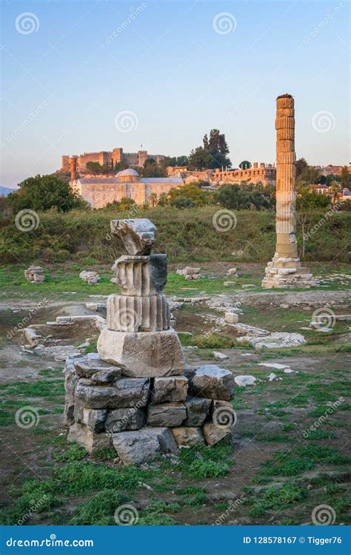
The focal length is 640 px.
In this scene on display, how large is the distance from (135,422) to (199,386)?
878 mm

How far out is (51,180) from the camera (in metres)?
40.5

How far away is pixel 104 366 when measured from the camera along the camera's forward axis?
23.6 ft

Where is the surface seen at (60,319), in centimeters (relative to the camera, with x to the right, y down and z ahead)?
(-296, 107, 1648)

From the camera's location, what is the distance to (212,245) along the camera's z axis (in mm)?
33312

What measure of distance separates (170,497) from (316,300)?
15.0 m

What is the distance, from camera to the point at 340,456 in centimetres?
681

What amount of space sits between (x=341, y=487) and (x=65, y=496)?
2.57 meters

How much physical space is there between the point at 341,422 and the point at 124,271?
3.32 metres

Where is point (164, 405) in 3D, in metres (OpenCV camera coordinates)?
(-0.13, 1.41, 7.07)

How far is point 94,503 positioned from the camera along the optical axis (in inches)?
222

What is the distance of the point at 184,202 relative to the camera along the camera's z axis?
4900 cm

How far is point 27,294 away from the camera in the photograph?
2155 centimetres

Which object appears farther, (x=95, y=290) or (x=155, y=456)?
(x=95, y=290)

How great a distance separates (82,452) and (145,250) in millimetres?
2350

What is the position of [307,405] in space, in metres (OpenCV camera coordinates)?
(1.83, 1.77, 8.89)

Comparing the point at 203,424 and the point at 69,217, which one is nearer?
the point at 203,424

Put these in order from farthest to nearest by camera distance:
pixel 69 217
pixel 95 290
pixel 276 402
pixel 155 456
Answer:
pixel 69 217, pixel 95 290, pixel 276 402, pixel 155 456

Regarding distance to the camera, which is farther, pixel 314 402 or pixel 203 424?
pixel 314 402

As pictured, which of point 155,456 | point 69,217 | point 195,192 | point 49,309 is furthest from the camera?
point 195,192

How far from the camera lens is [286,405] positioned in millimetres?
8898

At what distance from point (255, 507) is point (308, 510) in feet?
1.49

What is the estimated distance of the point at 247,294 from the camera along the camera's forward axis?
2133cm
